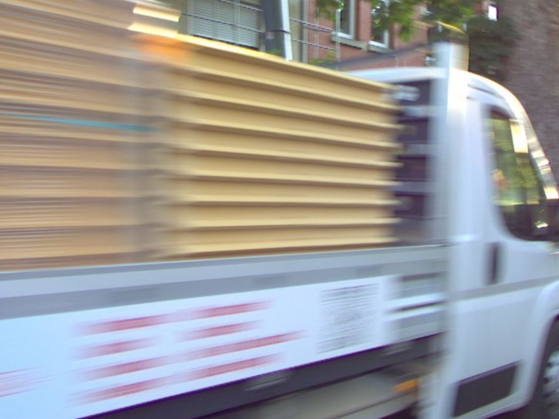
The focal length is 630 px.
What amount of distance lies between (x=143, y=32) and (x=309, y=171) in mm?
848

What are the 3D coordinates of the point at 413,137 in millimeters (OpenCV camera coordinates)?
(661, -345, 3148)

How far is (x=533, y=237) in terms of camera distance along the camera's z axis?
371 centimetres

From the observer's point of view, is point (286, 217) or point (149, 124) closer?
point (149, 124)

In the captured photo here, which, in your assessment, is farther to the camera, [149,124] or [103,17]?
[149,124]

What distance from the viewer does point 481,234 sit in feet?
10.6

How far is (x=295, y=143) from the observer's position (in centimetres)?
239

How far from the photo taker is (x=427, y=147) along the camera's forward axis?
10.6 ft

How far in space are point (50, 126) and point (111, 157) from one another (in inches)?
8.6

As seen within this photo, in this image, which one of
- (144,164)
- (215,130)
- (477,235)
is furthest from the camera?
(477,235)

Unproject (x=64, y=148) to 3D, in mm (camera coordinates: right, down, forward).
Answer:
(-581, -159, 1697)

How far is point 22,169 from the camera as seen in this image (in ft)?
5.77

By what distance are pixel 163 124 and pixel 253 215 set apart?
421mm

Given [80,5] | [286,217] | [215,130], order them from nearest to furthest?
[80,5] → [215,130] → [286,217]

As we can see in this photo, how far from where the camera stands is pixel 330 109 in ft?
8.39

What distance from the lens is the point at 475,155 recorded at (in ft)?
10.6

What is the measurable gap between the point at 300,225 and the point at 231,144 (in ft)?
1.66

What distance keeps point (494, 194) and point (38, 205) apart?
7.88 feet

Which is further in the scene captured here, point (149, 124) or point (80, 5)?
point (149, 124)

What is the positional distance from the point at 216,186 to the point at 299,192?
0.51 meters

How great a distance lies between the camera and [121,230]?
2.19m

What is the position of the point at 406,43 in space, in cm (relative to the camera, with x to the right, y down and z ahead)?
(63, -80, 315)

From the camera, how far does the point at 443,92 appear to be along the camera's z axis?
10.0 ft
